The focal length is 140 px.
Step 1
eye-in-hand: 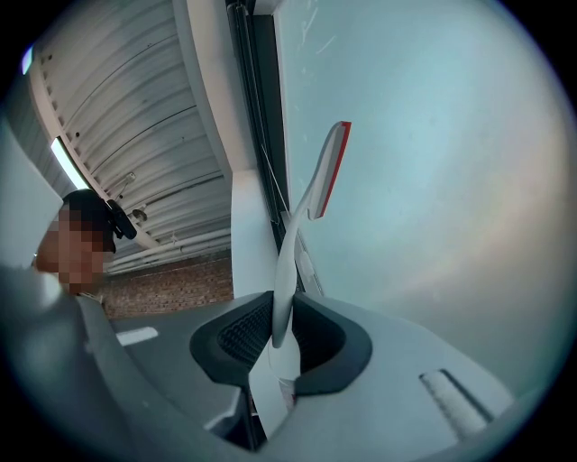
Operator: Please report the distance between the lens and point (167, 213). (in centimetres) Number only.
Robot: 152
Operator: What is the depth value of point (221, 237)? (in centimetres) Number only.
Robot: 165
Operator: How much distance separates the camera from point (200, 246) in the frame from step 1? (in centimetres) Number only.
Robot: 168
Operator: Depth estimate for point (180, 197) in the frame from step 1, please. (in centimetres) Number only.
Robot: 143
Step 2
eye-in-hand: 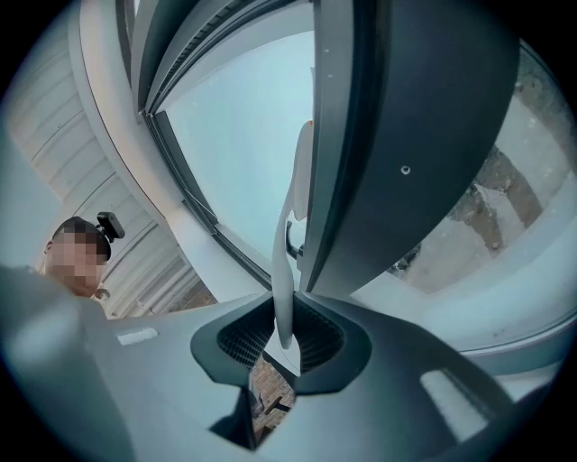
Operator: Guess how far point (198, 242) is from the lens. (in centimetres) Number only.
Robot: 95
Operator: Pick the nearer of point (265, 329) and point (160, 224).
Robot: point (265, 329)
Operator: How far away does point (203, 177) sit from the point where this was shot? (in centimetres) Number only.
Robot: 56
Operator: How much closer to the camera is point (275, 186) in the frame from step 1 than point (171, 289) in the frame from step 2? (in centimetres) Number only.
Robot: 83
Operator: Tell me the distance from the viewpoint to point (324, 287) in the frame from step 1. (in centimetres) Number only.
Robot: 43
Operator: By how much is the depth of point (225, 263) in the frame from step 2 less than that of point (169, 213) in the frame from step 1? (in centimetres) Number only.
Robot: 70
